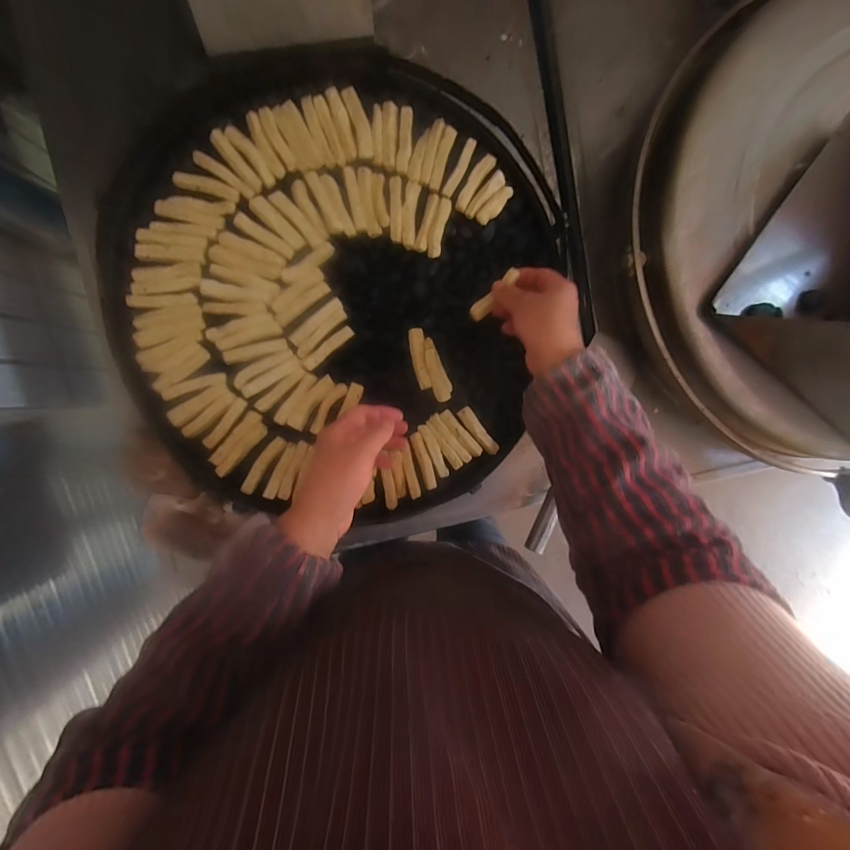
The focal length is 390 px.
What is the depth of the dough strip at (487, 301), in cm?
45.0
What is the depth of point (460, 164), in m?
0.48
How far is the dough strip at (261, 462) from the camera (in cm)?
47.6
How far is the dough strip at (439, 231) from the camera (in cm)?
48.8
